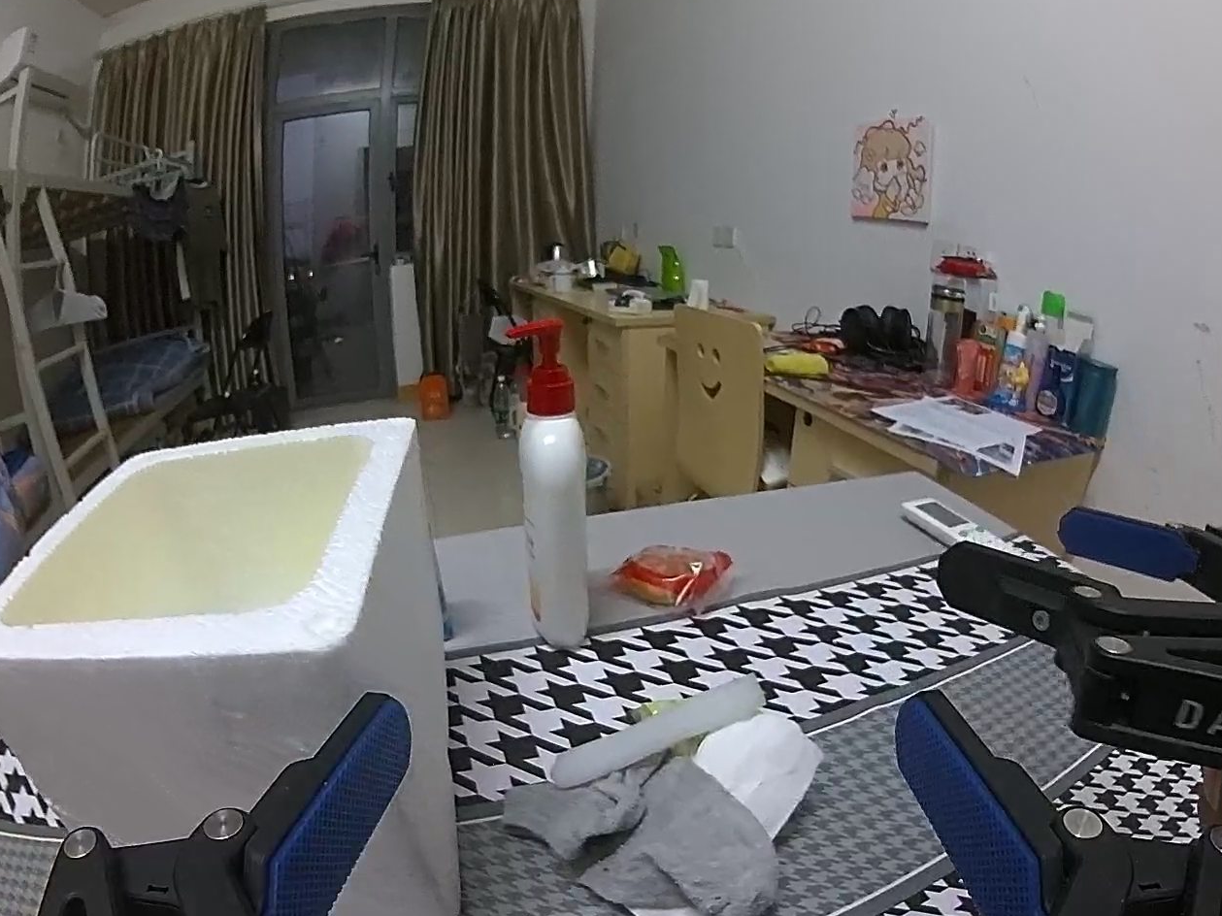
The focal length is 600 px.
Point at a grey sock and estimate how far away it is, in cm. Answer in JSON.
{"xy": [677, 838], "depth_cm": 21.1}
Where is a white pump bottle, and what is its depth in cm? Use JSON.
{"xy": [552, 508], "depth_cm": 32.6}
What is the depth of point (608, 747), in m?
0.268
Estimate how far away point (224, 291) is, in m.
2.654
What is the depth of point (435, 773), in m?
0.214
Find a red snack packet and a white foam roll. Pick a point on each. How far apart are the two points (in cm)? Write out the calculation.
Red snack packet: at (674, 576), depth ≈ 41.1 cm
White foam roll: at (657, 734), depth ≈ 26.4 cm
Offset across the image ≈ 6.1 cm
Depth offset = 41.1 − 26.4 = 14.7 cm
Total distance = √(offset across the image² + depth offset²) = √(6.1² + 14.7²) = 15.9 cm
